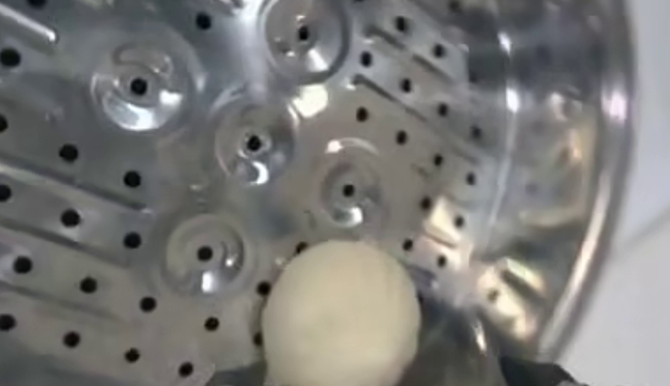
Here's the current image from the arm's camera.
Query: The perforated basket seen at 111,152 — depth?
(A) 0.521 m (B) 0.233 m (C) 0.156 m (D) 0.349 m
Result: (B) 0.233 m
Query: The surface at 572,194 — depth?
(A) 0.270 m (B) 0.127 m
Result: (A) 0.270 m
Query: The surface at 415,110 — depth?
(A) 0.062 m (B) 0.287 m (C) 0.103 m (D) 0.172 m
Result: (B) 0.287 m
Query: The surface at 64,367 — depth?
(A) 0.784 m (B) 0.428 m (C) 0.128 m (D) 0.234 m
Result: (D) 0.234 m
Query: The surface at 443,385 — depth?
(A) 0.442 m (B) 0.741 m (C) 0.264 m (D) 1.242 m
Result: (C) 0.264 m
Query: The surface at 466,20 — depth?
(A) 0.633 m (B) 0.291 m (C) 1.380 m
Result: (B) 0.291 m
